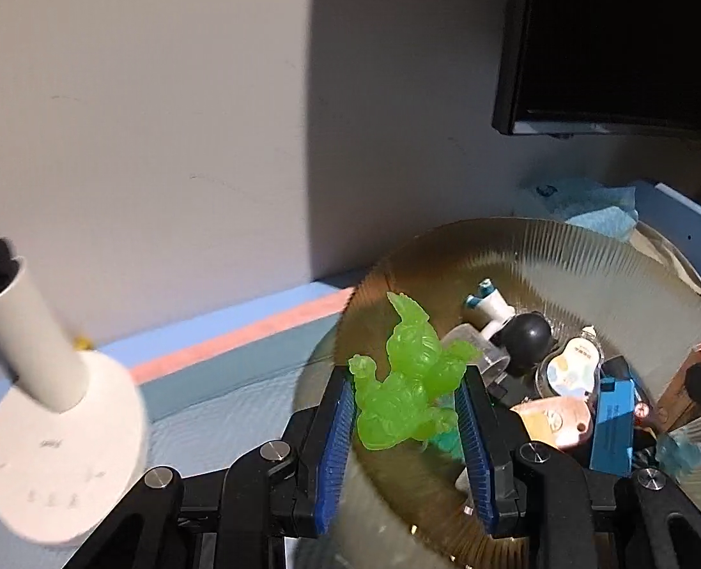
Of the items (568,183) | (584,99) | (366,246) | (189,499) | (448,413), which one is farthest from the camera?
(568,183)

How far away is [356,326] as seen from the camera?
214 mm

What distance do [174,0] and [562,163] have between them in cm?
43.6

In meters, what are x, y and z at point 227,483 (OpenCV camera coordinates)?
(-0.026, 0.040, 0.070)

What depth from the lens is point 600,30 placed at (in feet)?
0.59

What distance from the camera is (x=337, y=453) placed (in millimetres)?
90

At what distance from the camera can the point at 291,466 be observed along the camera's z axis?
3.08 inches

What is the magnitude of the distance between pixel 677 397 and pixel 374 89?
0.30 metres

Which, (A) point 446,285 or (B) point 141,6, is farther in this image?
(A) point 446,285

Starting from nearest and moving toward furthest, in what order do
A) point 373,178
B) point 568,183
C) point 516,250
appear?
point 516,250 < point 373,178 < point 568,183

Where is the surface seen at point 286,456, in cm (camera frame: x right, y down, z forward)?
(-1.5, 3.8, 8.0)

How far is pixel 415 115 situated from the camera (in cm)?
29.8

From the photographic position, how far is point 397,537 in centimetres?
17.9

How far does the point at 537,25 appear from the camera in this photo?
0.17 m

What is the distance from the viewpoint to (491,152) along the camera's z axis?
0.35 metres

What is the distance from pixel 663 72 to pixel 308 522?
39.3cm

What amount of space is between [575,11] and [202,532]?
29.4 cm

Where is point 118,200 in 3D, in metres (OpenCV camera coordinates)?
(-0.165, -0.057, 0.237)

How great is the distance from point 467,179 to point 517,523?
347 mm

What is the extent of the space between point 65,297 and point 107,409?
0.322ft

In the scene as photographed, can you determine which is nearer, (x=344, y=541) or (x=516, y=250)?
(x=344, y=541)

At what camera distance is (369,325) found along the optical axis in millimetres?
226

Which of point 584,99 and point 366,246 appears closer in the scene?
point 584,99
